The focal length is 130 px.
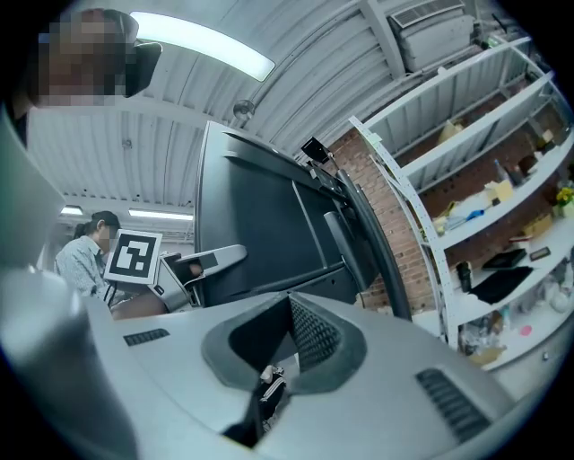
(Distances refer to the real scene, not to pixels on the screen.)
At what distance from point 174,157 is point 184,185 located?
0.620 m

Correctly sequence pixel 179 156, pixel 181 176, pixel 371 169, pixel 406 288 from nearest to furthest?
1. pixel 406 288
2. pixel 371 169
3. pixel 179 156
4. pixel 181 176

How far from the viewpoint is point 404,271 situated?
101.0 cm

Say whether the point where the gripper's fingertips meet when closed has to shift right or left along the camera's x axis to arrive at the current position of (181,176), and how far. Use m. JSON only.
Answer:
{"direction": "left", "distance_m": 1.732}

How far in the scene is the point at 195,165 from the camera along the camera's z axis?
68.44 inches

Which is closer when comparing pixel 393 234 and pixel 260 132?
pixel 393 234

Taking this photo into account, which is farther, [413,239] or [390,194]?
[390,194]

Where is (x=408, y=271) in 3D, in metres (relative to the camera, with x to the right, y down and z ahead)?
(1.111, 0.402, 0.979)

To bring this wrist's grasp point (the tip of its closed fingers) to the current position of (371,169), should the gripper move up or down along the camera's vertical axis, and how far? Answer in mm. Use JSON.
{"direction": "up", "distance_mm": 693}

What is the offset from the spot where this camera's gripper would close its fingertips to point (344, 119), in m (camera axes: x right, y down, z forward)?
(0.708, -1.392, 1.240)

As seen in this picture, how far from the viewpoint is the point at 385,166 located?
1.138 m

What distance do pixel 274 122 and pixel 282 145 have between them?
39.6 cm

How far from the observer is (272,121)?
58.79 inches

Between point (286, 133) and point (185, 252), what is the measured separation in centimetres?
433.8

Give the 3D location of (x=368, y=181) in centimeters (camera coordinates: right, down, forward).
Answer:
(86.7, -50.2, 130.8)

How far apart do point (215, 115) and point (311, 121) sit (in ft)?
4.101

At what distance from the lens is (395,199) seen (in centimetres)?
110.4

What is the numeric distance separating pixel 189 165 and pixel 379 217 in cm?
261.0

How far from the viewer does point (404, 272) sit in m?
1.008

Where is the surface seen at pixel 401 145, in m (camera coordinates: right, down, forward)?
(1.061, -0.779, 0.933)

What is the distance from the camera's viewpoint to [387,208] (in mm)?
1161

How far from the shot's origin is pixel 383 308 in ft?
3.587

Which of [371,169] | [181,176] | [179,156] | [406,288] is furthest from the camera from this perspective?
[181,176]

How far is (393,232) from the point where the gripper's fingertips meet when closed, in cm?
143.4

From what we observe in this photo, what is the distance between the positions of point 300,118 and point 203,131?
126.3 cm

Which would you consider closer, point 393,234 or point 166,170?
point 393,234

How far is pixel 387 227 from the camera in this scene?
116.1 centimetres
